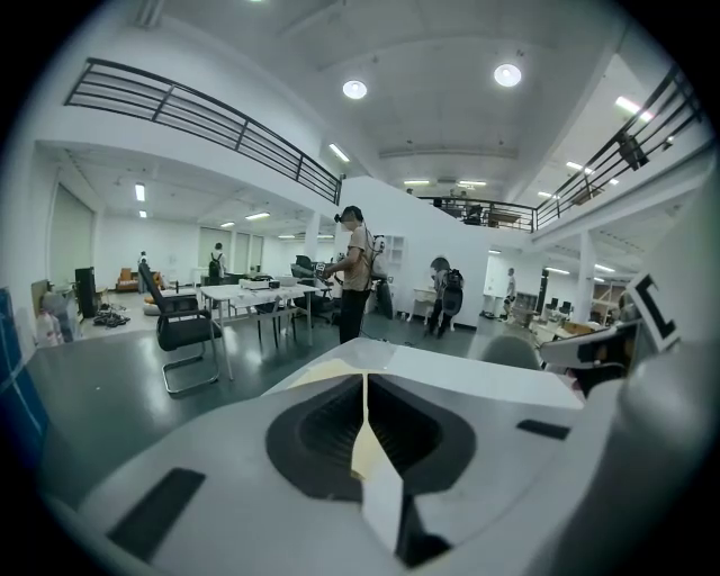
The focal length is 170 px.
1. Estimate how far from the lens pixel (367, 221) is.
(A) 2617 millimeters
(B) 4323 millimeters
B
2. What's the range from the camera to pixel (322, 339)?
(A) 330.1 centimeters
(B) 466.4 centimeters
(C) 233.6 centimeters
C
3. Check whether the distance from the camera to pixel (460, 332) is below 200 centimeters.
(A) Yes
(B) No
B
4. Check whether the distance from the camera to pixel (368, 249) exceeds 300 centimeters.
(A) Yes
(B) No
B
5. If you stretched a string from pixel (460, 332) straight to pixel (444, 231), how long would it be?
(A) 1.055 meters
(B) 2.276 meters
B
